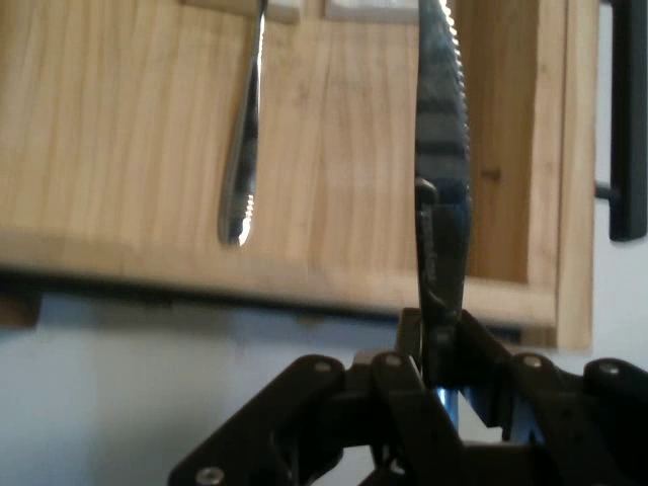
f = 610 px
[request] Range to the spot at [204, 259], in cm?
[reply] approx. 27.6 centimeters
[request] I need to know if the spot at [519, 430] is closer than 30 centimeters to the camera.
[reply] yes
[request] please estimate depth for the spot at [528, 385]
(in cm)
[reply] approx. 12.4 centimeters
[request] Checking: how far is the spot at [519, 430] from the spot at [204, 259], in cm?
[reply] approx. 18.0 centimeters
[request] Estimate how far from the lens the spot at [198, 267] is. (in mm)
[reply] approx. 275 millimeters
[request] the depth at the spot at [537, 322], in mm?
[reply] approx. 286 millimeters
